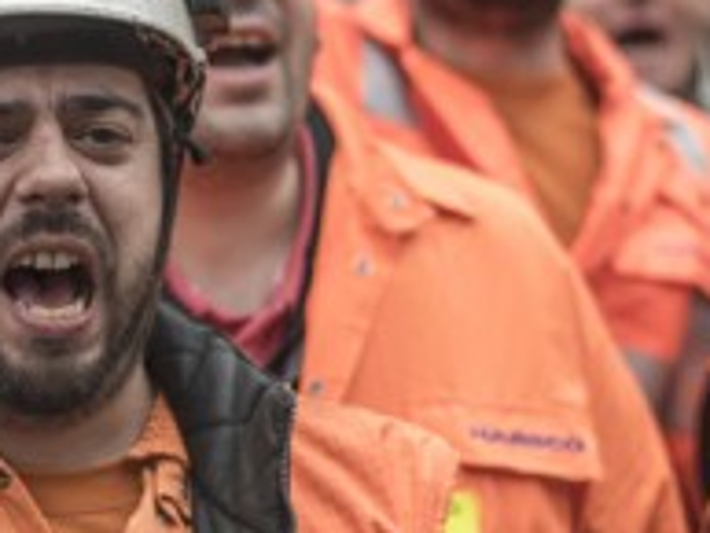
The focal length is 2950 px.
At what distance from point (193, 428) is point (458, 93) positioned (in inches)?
92.6

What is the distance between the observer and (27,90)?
3364mm

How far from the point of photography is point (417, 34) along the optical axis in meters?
6.07

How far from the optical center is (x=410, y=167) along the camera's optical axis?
4823 millimetres

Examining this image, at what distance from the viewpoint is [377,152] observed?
4859mm

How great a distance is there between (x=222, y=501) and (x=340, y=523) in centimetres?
14

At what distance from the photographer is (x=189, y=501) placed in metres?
3.45

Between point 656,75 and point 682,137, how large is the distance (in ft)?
5.26

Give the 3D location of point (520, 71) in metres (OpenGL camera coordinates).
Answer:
(0.33, 0.39, -5.99)

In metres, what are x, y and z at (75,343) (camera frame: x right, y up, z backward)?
(-0.32, -0.09, -3.37)

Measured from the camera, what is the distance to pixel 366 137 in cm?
490

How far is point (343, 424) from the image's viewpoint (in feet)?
11.8

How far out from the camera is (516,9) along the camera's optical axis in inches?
234

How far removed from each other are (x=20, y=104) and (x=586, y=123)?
275 cm

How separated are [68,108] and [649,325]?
2.33 meters

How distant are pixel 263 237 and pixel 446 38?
142 centimetres

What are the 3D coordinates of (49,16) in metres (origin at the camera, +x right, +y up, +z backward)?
(-0.35, 0.28, -3.34)

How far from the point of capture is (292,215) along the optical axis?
475cm
